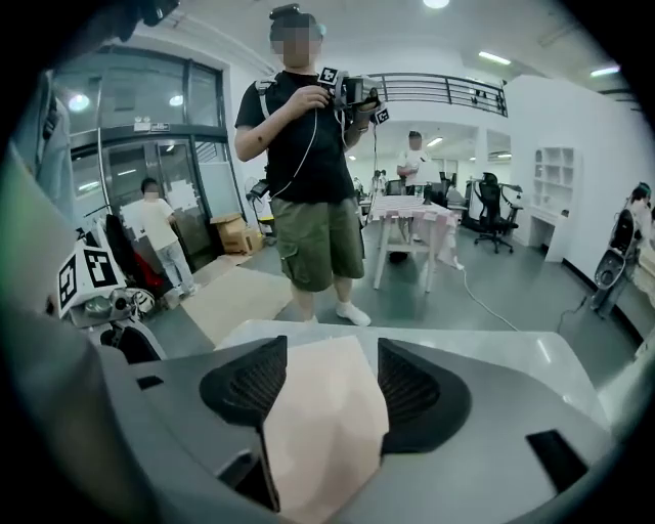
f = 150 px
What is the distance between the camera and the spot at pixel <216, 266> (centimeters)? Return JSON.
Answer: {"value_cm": 230.6}
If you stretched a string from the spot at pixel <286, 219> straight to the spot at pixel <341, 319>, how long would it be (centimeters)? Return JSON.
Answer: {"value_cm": 89.0}
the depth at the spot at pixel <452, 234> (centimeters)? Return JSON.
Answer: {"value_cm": 92.0}
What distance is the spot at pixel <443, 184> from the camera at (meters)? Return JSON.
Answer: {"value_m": 2.426}
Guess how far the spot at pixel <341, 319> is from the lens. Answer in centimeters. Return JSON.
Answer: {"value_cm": 117.3}
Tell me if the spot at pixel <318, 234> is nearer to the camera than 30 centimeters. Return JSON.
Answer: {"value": false}
